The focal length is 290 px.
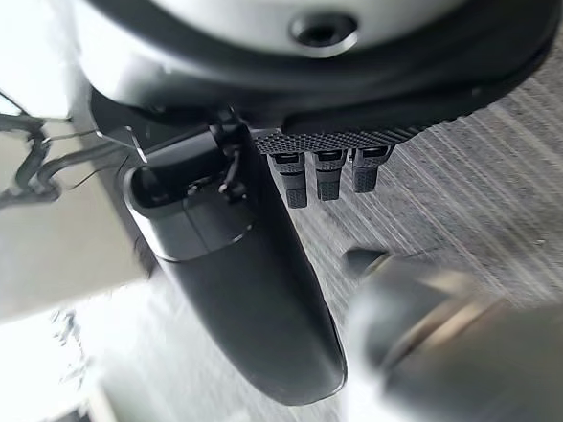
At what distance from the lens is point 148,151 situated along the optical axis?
0.242 feet

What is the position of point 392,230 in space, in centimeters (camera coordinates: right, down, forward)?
(24.9, 4.4, 64.7)

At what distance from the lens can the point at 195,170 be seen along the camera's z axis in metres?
0.077

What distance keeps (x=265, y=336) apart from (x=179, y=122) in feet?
0.236

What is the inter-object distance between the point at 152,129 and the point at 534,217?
0.624m

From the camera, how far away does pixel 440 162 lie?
56.8 centimetres

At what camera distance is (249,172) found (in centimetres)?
7.8

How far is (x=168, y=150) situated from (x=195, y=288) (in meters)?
0.040

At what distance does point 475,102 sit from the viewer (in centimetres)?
6.2

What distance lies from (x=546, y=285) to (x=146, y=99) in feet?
2.183

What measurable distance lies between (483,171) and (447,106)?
0.573m

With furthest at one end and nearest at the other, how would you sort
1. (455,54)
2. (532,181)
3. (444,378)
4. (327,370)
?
(532,181), (444,378), (327,370), (455,54)

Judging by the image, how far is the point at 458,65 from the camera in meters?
0.055

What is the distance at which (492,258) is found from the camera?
533 mm

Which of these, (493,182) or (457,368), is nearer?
(457,368)

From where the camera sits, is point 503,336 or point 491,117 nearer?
point 503,336

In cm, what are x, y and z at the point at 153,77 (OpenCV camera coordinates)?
(-2.5, -2.7, 6.0)

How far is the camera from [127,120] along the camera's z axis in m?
0.072

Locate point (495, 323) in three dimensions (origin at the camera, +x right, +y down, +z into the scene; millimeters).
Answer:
(131, 69, 171)

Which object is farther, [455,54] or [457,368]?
[457,368]

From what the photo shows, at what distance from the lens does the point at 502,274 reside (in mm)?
528

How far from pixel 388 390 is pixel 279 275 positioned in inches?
5.72

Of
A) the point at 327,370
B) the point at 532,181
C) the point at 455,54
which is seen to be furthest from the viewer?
the point at 532,181
